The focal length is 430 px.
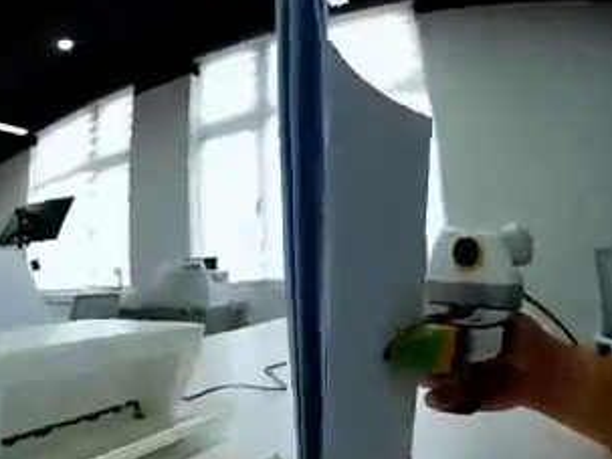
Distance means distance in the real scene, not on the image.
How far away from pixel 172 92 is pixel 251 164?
1.031 m

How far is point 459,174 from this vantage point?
235.9cm

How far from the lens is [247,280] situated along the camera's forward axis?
2.875 metres

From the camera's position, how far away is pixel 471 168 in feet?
7.635

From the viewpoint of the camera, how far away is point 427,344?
0.715ft

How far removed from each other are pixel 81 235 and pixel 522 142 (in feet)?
11.923

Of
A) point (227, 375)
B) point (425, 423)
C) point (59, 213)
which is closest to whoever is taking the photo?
point (425, 423)

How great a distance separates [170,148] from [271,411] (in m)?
2.923

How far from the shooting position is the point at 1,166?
172.88 inches

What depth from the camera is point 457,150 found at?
237.2 cm

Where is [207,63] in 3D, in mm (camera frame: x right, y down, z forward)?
(-790, -1354, 3214)

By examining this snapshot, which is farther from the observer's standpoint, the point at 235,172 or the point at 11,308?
the point at 235,172

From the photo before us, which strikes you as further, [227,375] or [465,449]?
[227,375]

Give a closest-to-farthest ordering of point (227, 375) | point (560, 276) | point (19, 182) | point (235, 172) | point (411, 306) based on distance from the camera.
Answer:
point (411, 306) → point (227, 375) → point (560, 276) → point (235, 172) → point (19, 182)

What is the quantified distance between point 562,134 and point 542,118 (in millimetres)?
152

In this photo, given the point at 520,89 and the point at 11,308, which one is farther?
the point at 520,89

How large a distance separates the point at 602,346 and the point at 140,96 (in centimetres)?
368.5

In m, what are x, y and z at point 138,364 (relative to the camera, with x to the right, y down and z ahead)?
(-0.216, 0.171, 0.498)

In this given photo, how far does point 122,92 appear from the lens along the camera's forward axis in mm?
3531

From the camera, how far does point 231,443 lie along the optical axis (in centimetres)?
47.9

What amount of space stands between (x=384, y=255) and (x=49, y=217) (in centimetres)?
280.7

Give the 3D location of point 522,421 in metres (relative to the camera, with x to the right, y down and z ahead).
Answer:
(0.282, 0.242, 0.460)

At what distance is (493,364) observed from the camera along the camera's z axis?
12.37 inches
